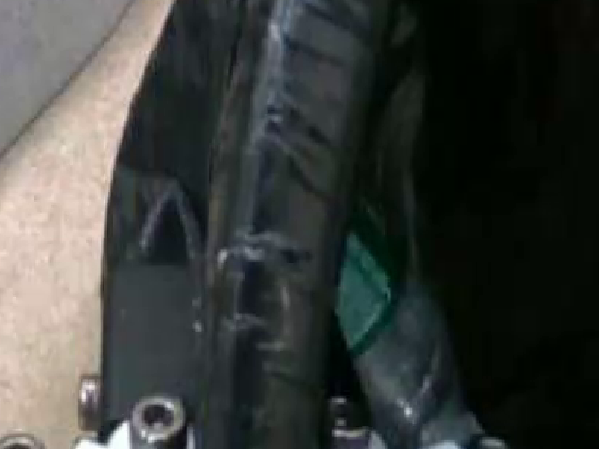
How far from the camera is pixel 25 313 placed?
16.58 inches

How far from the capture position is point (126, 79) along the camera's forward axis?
0.56 metres

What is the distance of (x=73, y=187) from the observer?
1.588ft

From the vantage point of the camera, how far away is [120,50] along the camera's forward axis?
1.879ft

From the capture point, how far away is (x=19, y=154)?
1.639ft

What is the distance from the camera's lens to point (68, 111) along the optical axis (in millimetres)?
529

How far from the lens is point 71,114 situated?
527 mm

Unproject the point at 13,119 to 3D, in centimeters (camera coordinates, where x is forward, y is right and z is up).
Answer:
(49.7, -20.9, 5.9)

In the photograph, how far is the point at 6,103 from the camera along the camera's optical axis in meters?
0.49
